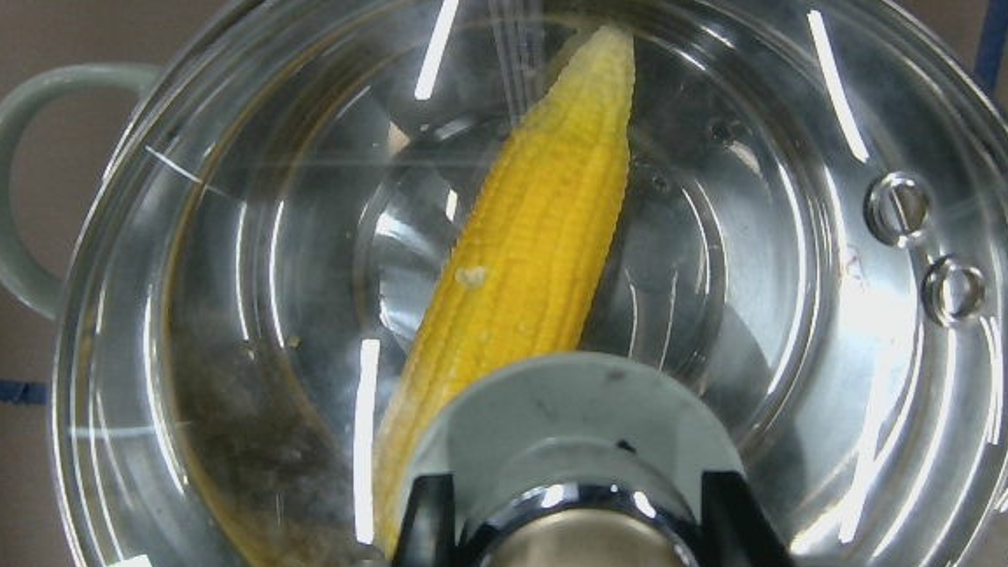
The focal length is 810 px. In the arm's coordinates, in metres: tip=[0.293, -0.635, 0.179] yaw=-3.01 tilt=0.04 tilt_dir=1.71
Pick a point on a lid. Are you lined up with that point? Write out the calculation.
Lid: at (840, 254)
Where the gripper would land: (576, 517)
Offset right in the image ≈ 0.089 m
Offset up in the image ≈ 0.033 m
Image right, in the arm's axes = (cos(yaw), sin(yaw)) = (cos(-3.01), sin(-3.01)) = (-0.991, -0.131)
Image up, in the arm's axes = (-sin(yaw), cos(yaw)) = (0.131, -0.991)
Move = offset right * image right + offset up * image up = 0.089 * (-0.991, -0.131) + 0.033 * (0.131, -0.991) = (-0.084, -0.044) m
Target = tip + move = (0.293, -0.635) + (-0.084, -0.044) = (0.209, -0.679) m
Length of the move = sqrt((-0.084)^2 + (-0.044)^2) = 0.095 m
Lined up (within 0.02 m)? 0.095 >= 0.02, so no
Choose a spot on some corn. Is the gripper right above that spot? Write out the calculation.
Corn: at (515, 293)
Where the gripper would land: (576, 517)
Offset right in the image ≈ -0.012 m
Offset up in the image ≈ 0.025 m
Image right, in the arm's axes = (cos(yaw), sin(yaw)) = (cos(-3.01), sin(-3.01)) = (-0.991, -0.131)
Image up, in the arm's axes = (-sin(yaw), cos(yaw)) = (0.131, -0.991)
Move = offset right * image right + offset up * image up = -0.012 * (-0.991, -0.131) + 0.025 * (0.131, -0.991) = (0.015, -0.023) m
Target = tip + move = (0.293, -0.635) + (0.015, -0.023) = (0.308, -0.658) m
Length of the move = sqrt(0.015^2 + (-0.023)^2) = 0.027 m
Lined up (within 0.02 m)? 0.027 >= 0.02, so no
